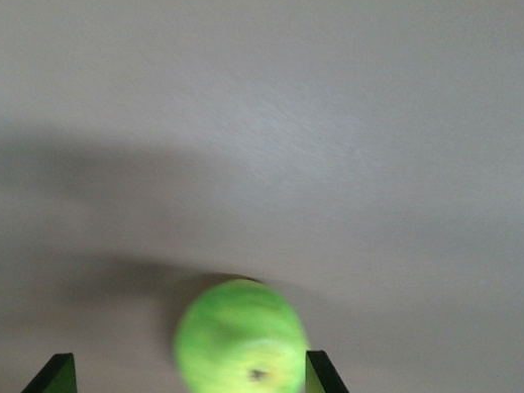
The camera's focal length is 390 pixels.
the apple at <241, 350> range from camera - 201 mm.
lateral gap to the apple at <241, 350> - 24 mm right.
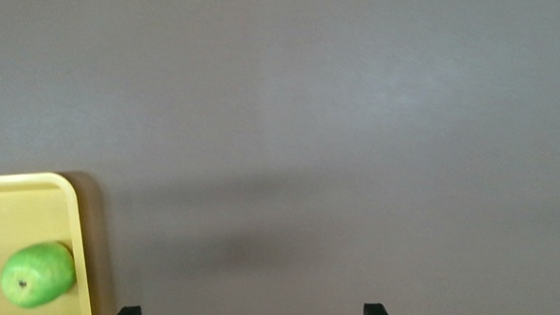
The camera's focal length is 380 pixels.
the apple at <37, 274> range from camera - 441 mm.
lateral gap to the apple at <37, 274> - 273 mm left.
